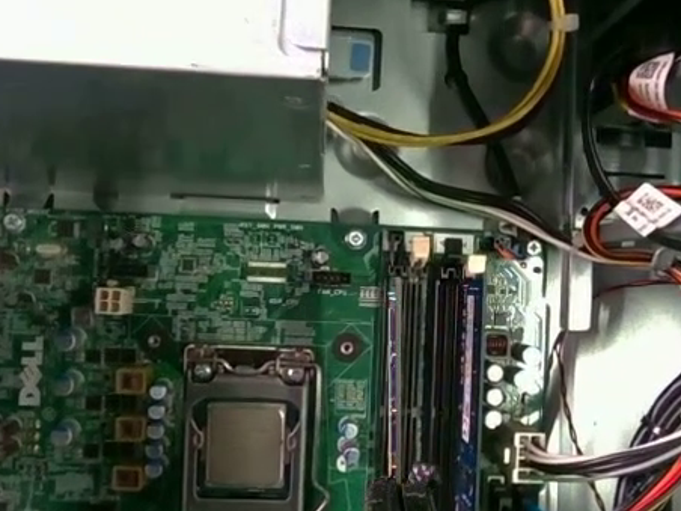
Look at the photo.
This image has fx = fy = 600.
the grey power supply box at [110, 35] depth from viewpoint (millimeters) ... 97
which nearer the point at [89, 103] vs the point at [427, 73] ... point at [89, 103]
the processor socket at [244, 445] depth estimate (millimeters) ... 227
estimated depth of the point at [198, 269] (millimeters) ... 237
